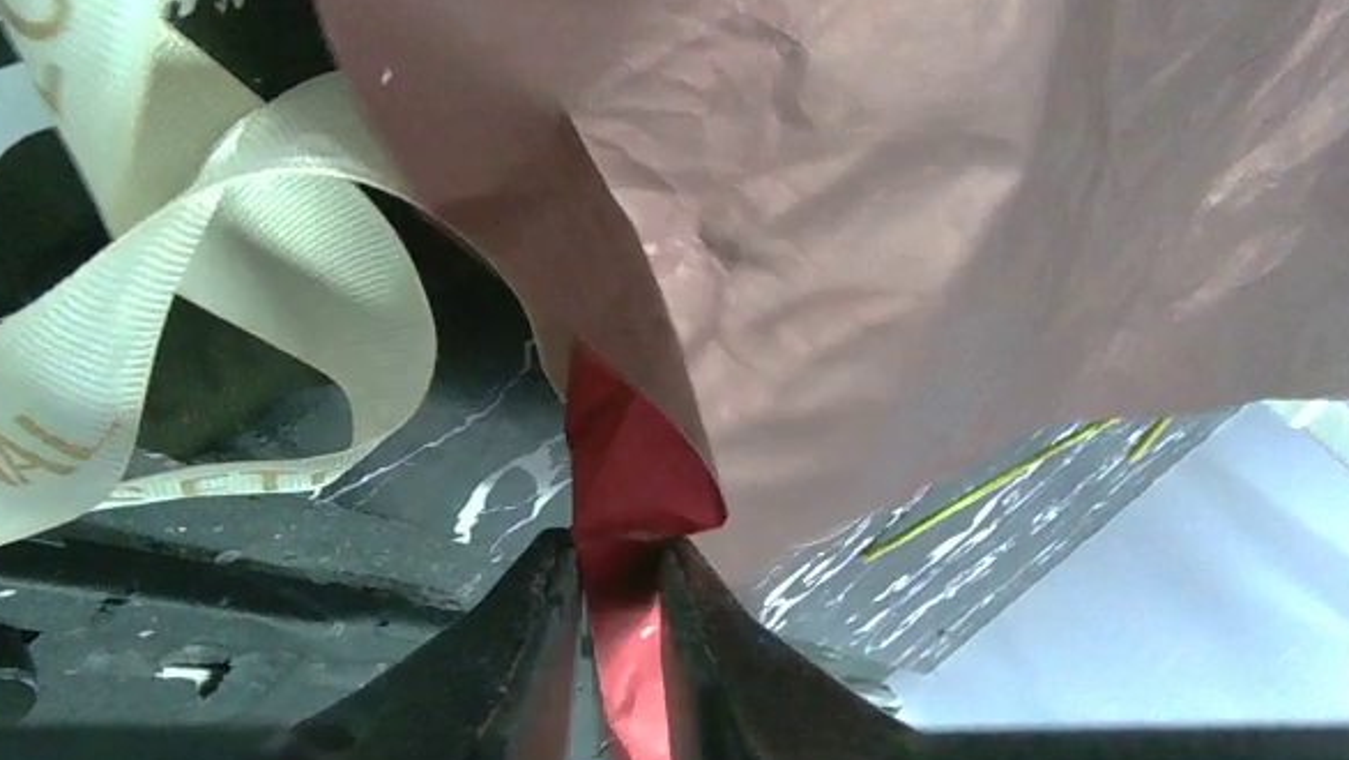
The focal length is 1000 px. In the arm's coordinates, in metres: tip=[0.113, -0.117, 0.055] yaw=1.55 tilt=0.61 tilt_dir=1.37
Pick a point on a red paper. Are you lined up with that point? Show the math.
Red paper: at (643, 480)
Spot straight below the gripper: (467, 359)
Offset right in the image ≈ 0.006 m
Offset up in the image ≈ 0.014 m, ignoring height (the point only appears below the landing spot because of the viewpoint)
Image right, in the arm's axes = (cos(yaw), sin(yaw)) = (cos(1.55), sin(1.55)) = (0.021, 1.000)
Image up, in the arm's axes = (-sin(yaw), cos(yaw)) = (-1.000, 0.021)
Move = offset right × image right + offset up × image up = 0.006 × (0.021, 1.000) + 0.014 × (-1.000, 0.021) = (-0.014, 0.006) m
New position = tip + move = (0.113, -0.117) + (-0.014, 0.006) = (0.099, -0.111) m
Distance to move = √((-0.014)² + 0.006²) = 0.015 m
Lined up (within 0.02 m)? 0.015 < 0.02, so yes
